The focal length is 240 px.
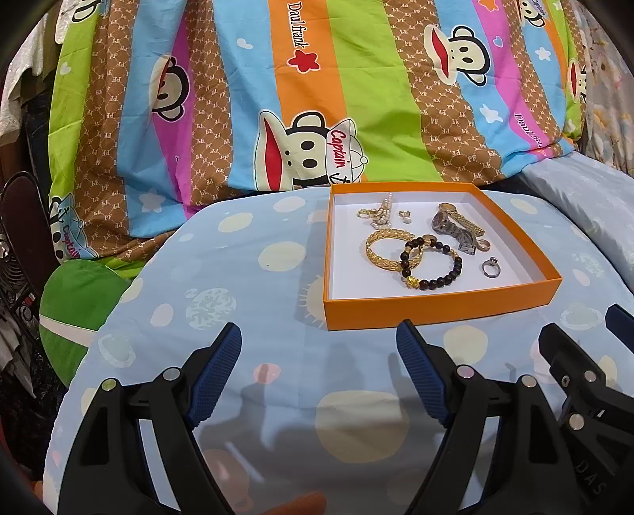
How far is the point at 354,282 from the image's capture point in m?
0.207

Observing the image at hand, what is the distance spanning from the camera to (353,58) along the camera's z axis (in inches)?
15.44

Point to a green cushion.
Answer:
(75, 293)

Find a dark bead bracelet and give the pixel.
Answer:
[434, 263]

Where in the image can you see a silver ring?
[491,267]

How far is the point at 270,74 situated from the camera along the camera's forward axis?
380 mm

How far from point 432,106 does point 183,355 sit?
0.560 m

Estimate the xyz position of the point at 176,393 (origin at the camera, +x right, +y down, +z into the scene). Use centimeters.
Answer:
(-4.5, 4.3, 6.0)

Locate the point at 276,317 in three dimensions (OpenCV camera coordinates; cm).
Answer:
(-3.2, 4.7, 18.8)

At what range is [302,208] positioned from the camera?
330mm

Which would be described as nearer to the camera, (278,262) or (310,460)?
(310,460)

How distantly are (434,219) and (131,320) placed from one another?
35.5 centimetres

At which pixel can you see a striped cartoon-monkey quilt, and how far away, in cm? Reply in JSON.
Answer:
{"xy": [317, 99], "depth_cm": 40.5}

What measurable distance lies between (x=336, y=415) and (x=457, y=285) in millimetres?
145

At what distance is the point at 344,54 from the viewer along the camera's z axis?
39.0 centimetres

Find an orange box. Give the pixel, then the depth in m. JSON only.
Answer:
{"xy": [436, 311], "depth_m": 0.150}

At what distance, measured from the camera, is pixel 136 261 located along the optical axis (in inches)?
16.85

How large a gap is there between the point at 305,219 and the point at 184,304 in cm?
17.6

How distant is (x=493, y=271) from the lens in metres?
0.189

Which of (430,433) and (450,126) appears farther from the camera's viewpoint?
(450,126)

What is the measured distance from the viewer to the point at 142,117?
343 millimetres

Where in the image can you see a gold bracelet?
[390,247]

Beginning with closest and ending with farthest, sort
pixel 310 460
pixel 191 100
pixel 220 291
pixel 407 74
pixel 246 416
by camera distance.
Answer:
1. pixel 310 460
2. pixel 246 416
3. pixel 220 291
4. pixel 407 74
5. pixel 191 100
